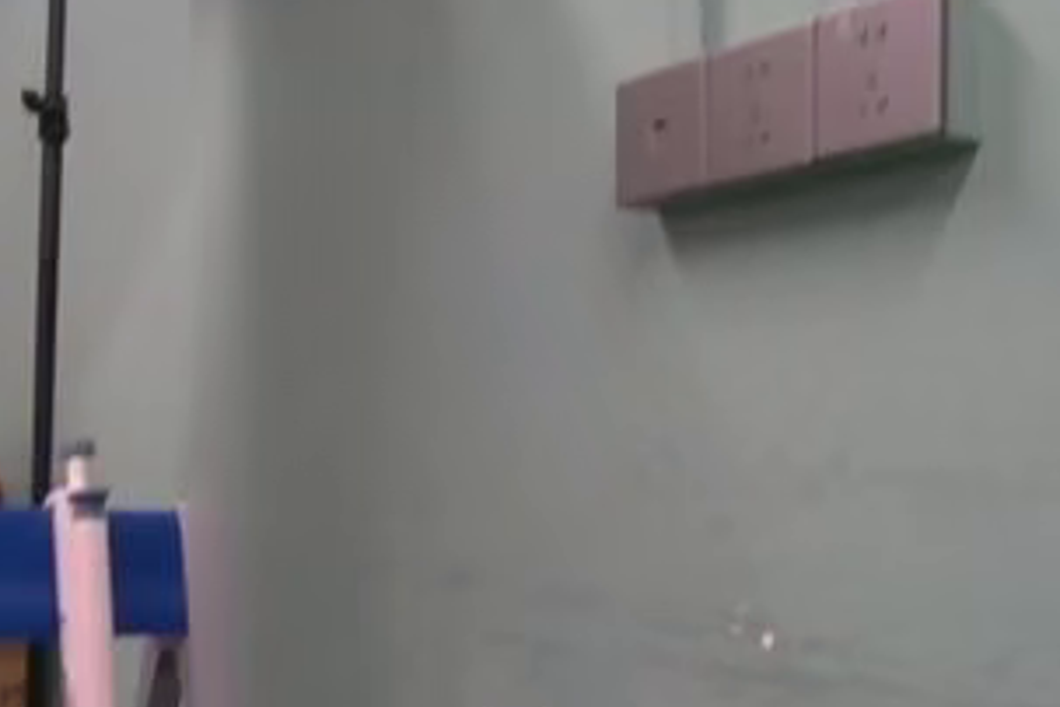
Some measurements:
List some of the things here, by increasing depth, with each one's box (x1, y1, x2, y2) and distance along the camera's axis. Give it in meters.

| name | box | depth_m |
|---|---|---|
| pink wall socket | [707, 28, 815, 186] | 0.848 |
| pink wall socket | [616, 60, 707, 206] | 0.922 |

